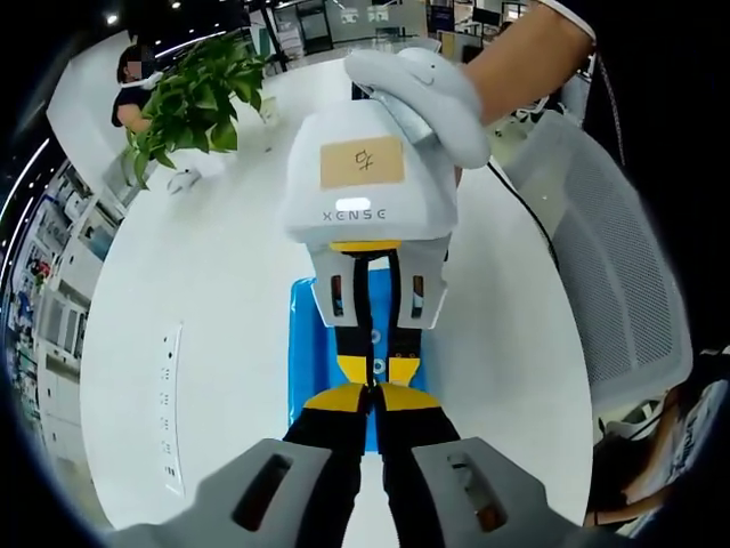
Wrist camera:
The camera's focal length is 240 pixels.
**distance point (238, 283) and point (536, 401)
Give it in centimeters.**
About 41.8cm apart.

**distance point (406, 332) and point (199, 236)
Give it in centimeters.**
About 43.7cm apart.

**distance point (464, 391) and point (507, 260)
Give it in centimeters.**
About 17.6cm apart.

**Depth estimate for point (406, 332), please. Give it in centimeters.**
Roughly 15.0cm.

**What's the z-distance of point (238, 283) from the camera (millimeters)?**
About 315mm.

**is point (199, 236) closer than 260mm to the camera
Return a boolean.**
false

